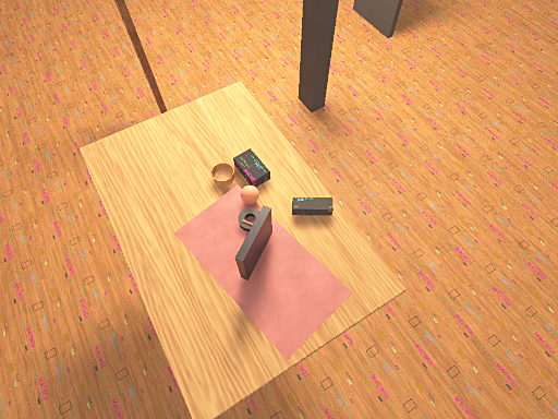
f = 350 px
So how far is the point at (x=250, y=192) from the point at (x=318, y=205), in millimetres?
206 millimeters
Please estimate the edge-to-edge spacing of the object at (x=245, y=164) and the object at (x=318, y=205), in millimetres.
113 millimeters
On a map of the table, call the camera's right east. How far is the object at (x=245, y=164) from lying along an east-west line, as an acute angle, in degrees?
54°
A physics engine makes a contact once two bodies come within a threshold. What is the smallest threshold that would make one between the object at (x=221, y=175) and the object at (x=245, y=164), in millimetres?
18 millimeters
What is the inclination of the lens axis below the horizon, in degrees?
61°
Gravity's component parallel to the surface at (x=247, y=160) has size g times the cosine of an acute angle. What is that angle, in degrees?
90°
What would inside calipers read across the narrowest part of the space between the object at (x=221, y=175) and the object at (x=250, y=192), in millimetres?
59 millimeters
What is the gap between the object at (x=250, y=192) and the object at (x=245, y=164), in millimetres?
12 millimeters
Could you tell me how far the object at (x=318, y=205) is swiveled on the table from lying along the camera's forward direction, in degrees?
88°
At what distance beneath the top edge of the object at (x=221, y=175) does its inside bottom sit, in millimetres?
28 millimeters
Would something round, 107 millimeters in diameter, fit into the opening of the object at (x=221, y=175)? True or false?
False
